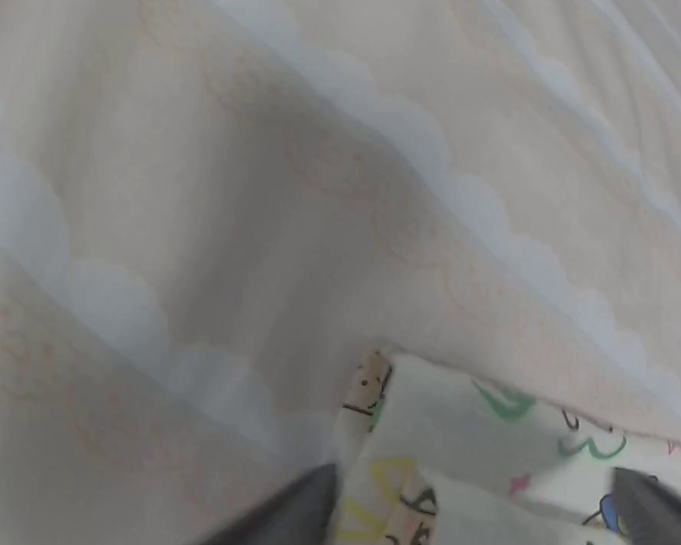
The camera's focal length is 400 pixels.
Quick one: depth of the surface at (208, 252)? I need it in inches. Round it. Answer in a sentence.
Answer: That's 4 inches.
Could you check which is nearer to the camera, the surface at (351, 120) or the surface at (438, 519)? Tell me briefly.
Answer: Closer: the surface at (438, 519)
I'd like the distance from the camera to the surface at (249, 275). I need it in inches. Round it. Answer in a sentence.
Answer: I'd estimate 4 inches.
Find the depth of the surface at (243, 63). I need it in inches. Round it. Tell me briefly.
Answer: Depth: 4 inches.
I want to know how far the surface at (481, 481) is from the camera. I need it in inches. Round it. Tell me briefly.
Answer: About 3 inches from the camera.
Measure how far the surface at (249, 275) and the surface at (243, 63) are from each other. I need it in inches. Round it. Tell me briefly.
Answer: approx 2 inches
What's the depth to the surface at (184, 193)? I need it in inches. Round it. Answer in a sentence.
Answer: It's roughly 4 inches from the lens.
